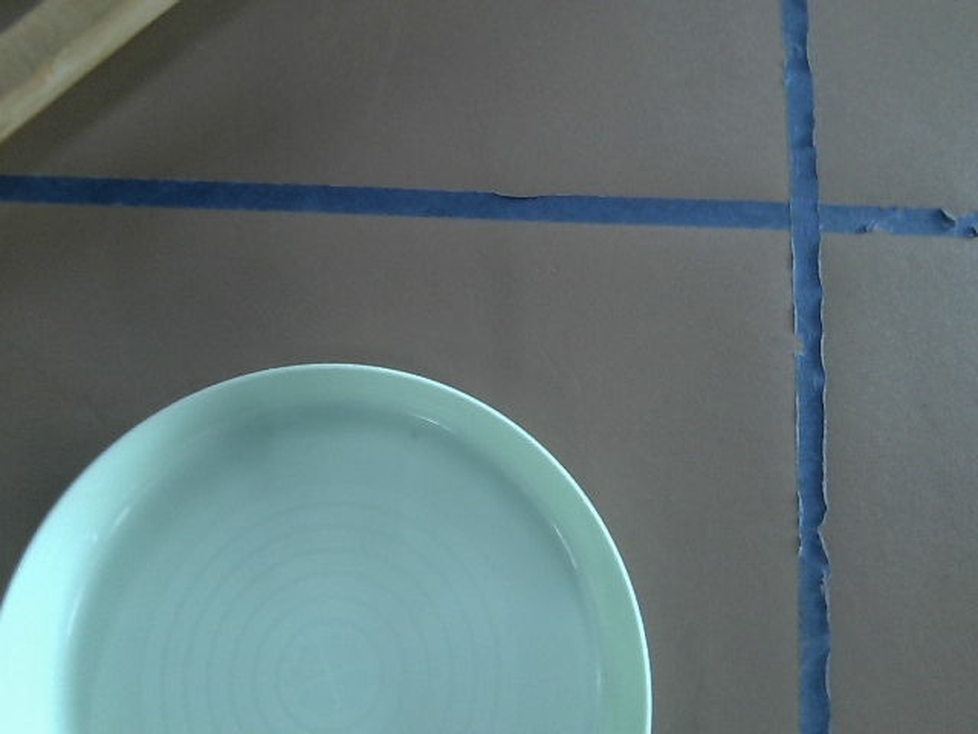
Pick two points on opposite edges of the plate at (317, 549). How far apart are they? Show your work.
Real size ≈ 16.7 cm
Edge pixels: (28, 549), (615, 549)
Apparent size = 615 - 28 = 587 px
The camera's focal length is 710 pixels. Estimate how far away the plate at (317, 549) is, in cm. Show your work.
Distance from the camera = focal length · real size / apparent size = 710 · 16.7 / 587 = 20.2 cm
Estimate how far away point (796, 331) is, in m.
0.232
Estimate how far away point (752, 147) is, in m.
0.241
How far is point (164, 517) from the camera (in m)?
0.212
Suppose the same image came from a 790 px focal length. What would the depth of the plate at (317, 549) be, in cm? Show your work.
Distance from the camera = focal length · real size / apparent size = 790 · 16.7 / 587 = 22.5 cm
